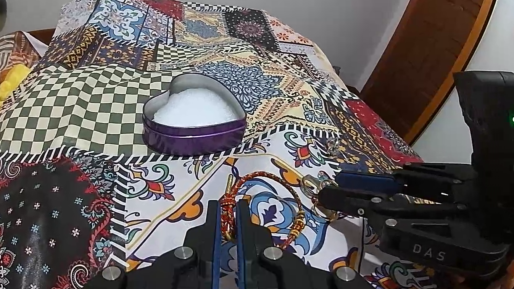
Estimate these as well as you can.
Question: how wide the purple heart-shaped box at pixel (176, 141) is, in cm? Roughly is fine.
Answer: approximately 10 centimetres

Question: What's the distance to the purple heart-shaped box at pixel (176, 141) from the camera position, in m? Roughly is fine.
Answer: approximately 0.21 metres

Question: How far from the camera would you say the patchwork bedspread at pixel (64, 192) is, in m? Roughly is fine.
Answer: approximately 0.15 metres

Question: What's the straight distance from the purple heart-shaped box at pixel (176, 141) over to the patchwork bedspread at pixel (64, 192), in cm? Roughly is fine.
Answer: approximately 11 centimetres

